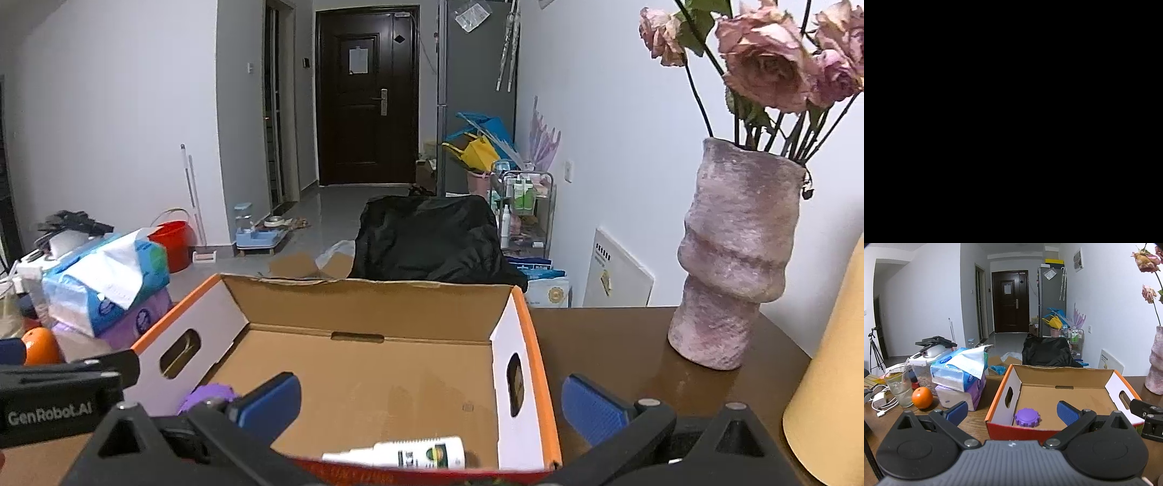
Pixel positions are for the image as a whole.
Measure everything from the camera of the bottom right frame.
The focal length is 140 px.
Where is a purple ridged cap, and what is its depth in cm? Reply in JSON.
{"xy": [1027, 417], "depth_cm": 27.5}
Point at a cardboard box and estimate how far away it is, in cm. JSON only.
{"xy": [1061, 378], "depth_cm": 38.7}
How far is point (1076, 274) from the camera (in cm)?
163.6
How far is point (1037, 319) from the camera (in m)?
3.95
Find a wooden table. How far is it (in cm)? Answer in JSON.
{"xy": [974, 420], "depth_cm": 29.4}
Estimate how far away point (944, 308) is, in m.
2.23
